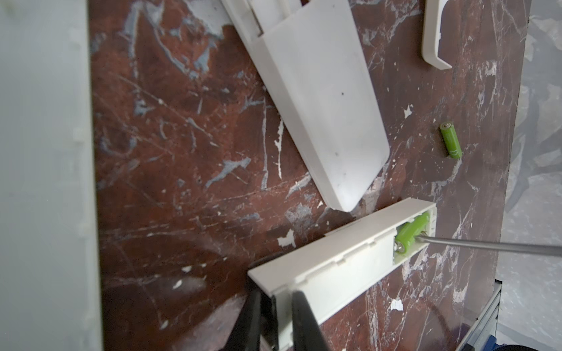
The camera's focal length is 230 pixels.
depth to the spot at (x=248, y=31) = 9 cm
camera depth of the spot at (x=42, y=222) = 6 cm
spatial distance the spot at (x=19, y=350) to the spot at (x=42, y=222) = 3 cm
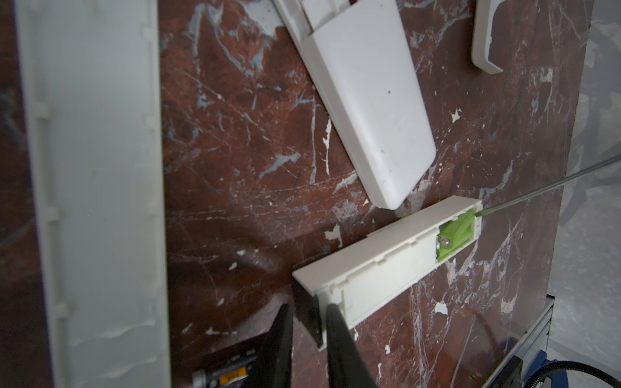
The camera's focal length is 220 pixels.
depth to the spot at (x=167, y=252) = 8 cm
camera depth of the spot at (x=321, y=83) = 10 cm
spatial distance the spot at (x=407, y=158) to the spot at (x=352, y=25) = 7 cm
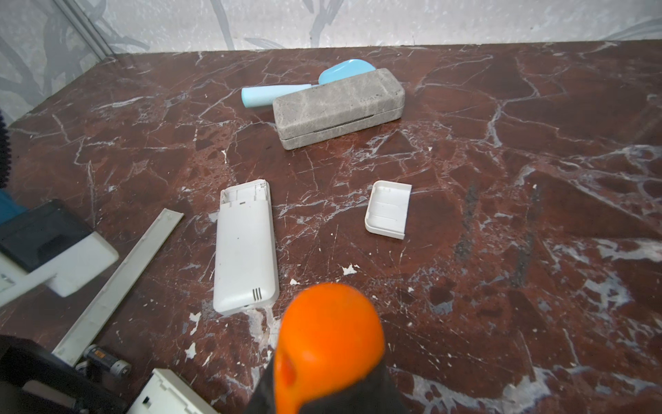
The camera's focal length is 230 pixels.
depth to the spot at (x=483, y=243) = 20 cm
camera depth of the spot at (x=190, y=158) = 32 cm
spatial distance the spot at (x=282, y=287) to the spot at (x=58, y=13) = 85 cm
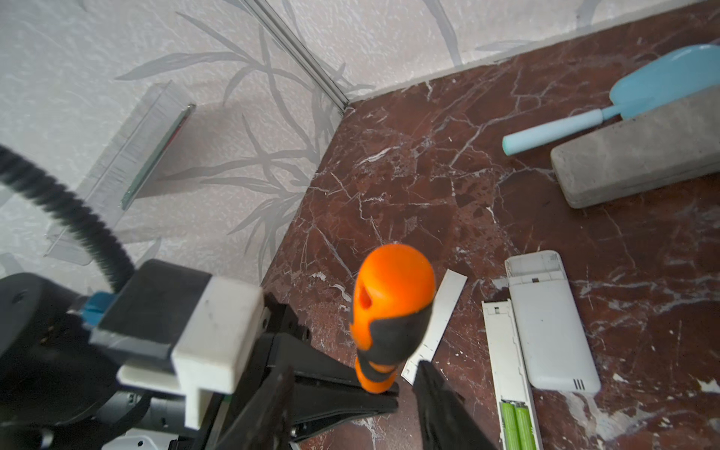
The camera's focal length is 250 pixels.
depth to the spot at (x=498, y=75) = 45 cm
camera depth of the spot at (x=300, y=400) = 14 cm
spatial distance the spot at (x=126, y=89) to the spot at (x=149, y=155) = 17 cm
